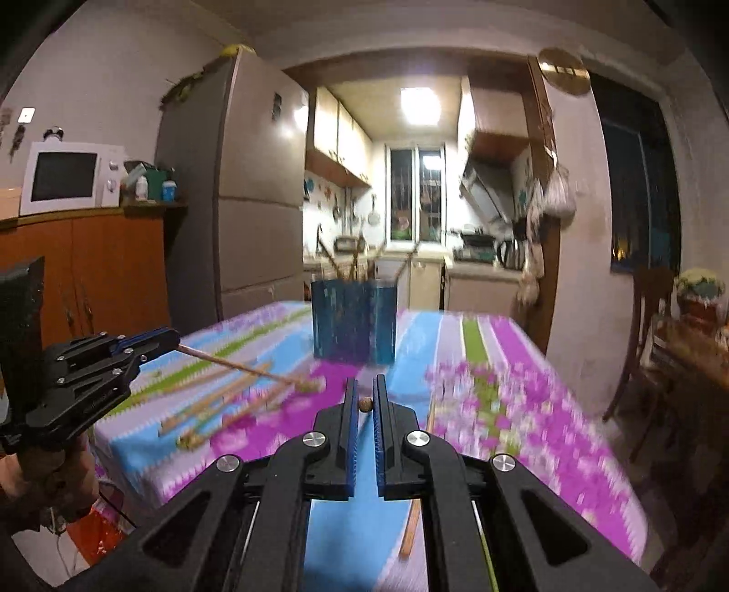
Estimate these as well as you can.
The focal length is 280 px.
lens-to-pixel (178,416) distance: 27.7 cm
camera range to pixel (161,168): 81.3 cm
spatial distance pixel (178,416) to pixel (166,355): 24.9 cm
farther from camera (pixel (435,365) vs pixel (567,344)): pixel (567,344)
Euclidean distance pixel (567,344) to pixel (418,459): 157.0 cm
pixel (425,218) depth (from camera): 345.6 cm
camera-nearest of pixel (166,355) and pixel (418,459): pixel (418,459)
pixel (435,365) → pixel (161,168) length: 121.3 cm
